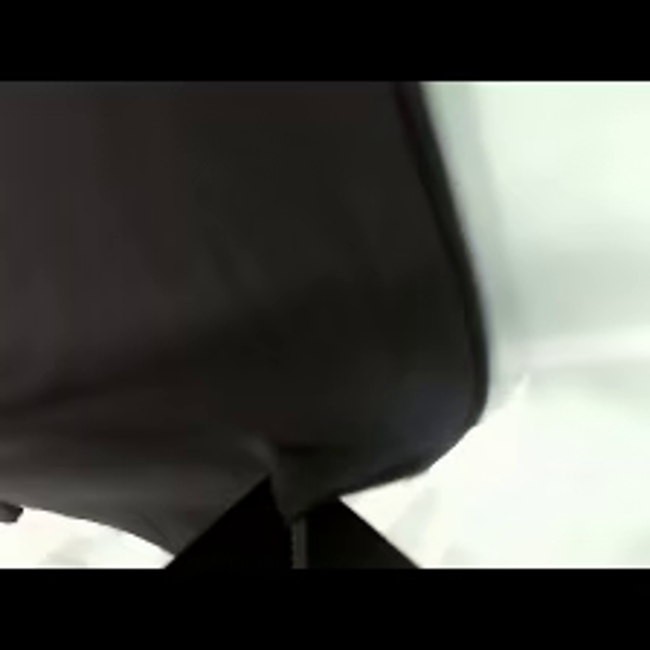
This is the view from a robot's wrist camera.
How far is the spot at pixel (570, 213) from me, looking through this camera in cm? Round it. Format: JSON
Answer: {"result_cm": 14}
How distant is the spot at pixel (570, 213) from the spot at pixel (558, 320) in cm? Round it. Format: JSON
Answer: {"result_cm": 3}
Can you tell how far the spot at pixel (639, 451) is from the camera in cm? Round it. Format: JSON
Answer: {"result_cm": 16}
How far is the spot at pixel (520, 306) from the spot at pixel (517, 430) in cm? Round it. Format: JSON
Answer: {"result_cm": 4}
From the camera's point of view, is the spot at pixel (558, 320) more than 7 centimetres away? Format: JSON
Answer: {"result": true}
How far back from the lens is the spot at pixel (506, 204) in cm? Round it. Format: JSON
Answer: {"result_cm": 15}
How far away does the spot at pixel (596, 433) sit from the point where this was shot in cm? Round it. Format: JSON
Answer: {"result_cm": 16}
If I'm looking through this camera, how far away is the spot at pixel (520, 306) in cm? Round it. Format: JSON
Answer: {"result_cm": 16}
